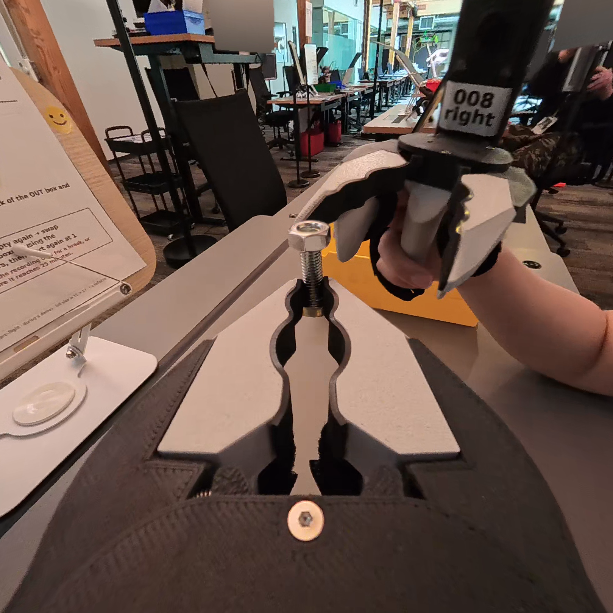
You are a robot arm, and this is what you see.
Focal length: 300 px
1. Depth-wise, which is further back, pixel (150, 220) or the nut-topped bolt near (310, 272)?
Pixel (150, 220) is farther.
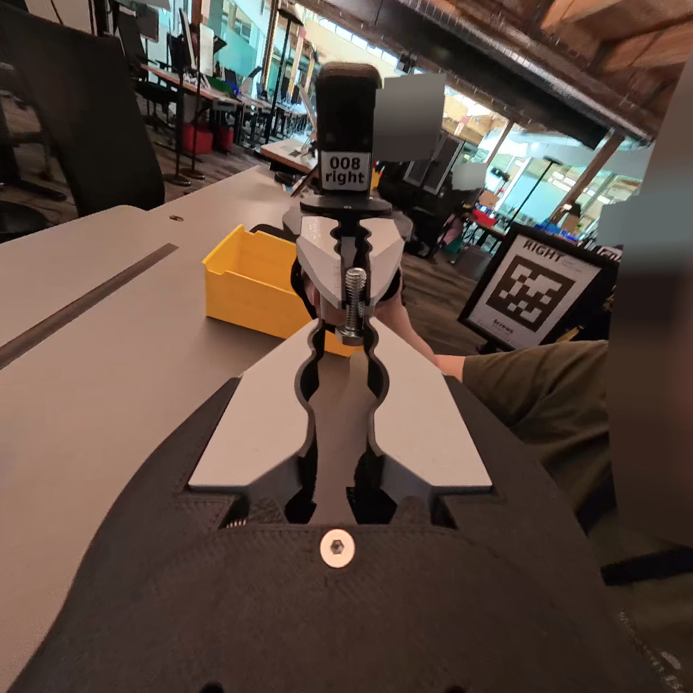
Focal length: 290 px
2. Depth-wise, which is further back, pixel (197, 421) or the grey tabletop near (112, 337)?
The grey tabletop near (112, 337) is farther.
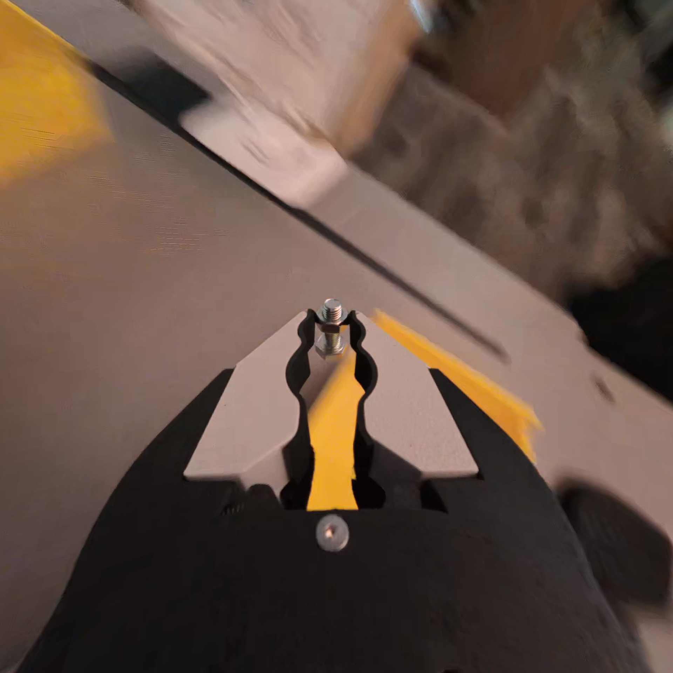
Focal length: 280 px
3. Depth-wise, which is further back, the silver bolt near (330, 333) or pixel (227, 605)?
The silver bolt near (330, 333) is farther.
